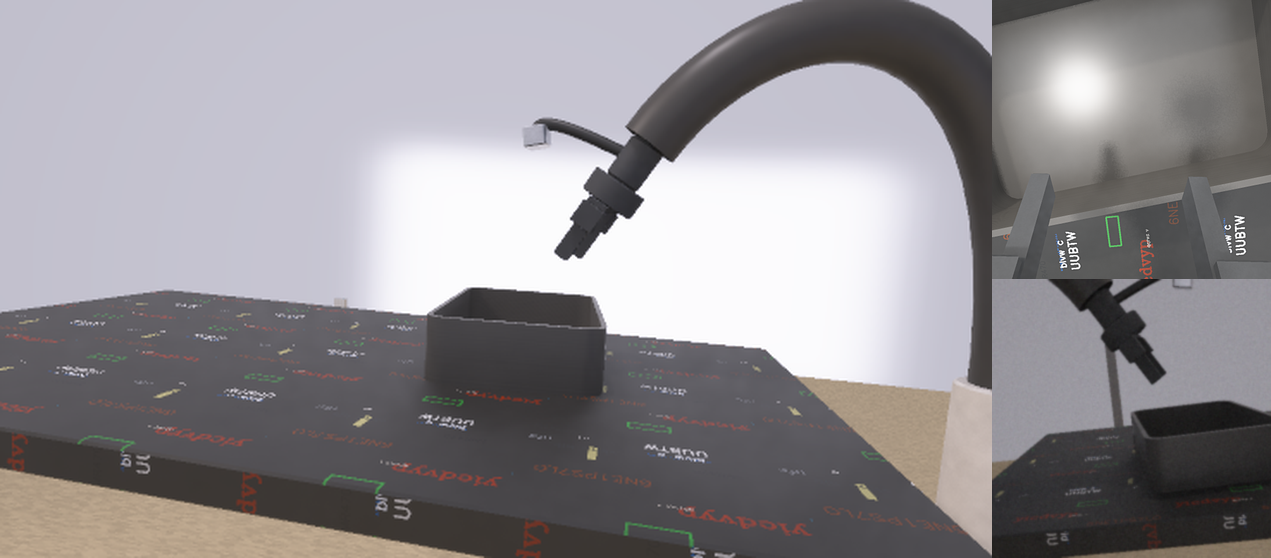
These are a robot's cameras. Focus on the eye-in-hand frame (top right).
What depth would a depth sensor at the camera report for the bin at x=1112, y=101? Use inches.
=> 9.4
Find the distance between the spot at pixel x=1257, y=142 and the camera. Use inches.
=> 9.9
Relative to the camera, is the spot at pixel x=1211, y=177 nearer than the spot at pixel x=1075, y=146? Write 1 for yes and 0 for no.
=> 1
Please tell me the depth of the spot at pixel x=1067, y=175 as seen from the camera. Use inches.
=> 9.8
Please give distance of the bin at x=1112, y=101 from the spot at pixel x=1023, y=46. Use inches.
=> 3.8
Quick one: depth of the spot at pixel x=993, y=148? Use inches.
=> 9.5
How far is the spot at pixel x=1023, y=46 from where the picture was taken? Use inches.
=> 8.9
